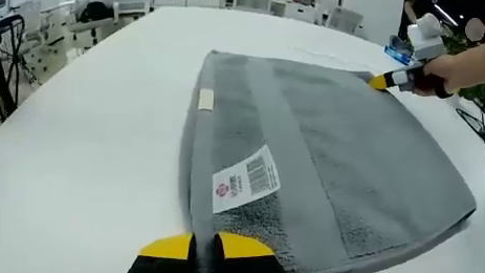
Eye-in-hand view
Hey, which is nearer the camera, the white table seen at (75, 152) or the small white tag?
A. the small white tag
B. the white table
B.

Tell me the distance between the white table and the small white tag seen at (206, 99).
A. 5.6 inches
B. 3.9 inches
A.

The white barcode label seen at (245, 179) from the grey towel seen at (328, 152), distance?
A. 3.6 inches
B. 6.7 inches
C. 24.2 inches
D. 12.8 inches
A.

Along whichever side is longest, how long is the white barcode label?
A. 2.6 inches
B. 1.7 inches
B.

